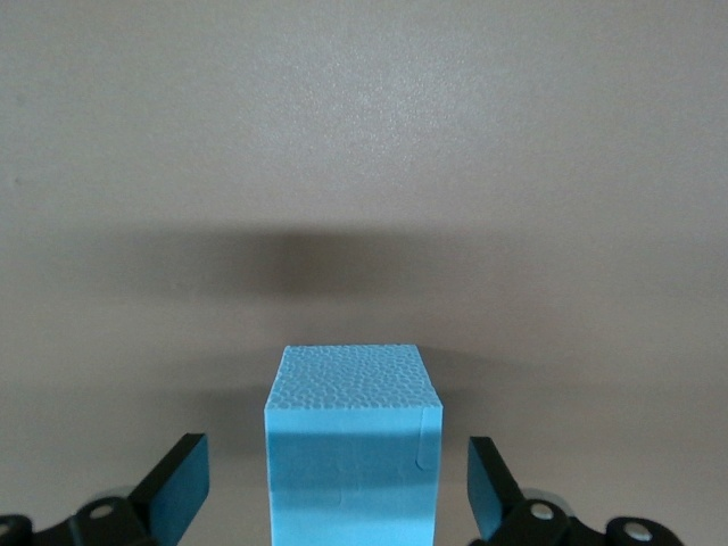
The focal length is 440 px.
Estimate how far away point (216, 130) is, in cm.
17.3
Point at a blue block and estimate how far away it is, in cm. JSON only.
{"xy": [353, 410], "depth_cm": 14.1}
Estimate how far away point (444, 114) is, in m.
0.177
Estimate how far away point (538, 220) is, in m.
0.191
